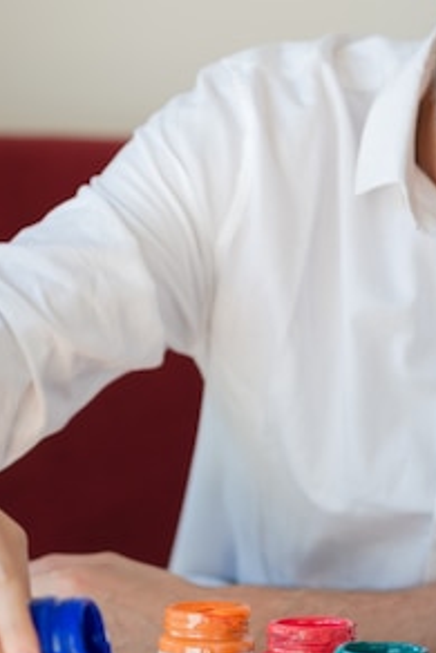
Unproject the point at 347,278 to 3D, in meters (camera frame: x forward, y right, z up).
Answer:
(1.70, 0.11, 0.04)

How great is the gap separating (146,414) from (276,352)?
0.50 meters

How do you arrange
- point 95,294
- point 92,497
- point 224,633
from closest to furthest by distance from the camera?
point 224,633 → point 95,294 → point 92,497

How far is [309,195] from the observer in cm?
171

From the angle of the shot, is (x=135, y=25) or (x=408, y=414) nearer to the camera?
(x=408, y=414)

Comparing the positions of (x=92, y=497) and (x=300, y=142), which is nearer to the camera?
(x=300, y=142)

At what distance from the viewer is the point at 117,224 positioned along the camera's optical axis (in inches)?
63.8

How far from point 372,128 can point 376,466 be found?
0.29 metres

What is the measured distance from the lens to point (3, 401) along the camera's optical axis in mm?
1439

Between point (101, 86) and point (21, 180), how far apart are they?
236 millimetres

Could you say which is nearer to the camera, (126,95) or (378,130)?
(378,130)

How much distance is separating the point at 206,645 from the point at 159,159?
25.4 inches

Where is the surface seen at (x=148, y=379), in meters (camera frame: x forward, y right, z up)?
(2.18, -0.08, -0.06)

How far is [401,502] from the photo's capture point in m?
1.66

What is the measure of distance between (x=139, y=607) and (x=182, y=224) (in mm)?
409

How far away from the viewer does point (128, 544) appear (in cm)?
215

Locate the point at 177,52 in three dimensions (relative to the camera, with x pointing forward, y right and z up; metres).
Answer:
(2.38, -0.05, 0.33)

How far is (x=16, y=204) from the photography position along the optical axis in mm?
2166

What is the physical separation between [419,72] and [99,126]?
727 millimetres

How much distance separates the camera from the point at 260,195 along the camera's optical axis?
5.56 ft

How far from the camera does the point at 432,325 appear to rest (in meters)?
1.68

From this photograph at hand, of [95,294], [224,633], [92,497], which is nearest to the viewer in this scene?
[224,633]

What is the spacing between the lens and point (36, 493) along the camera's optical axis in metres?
2.11
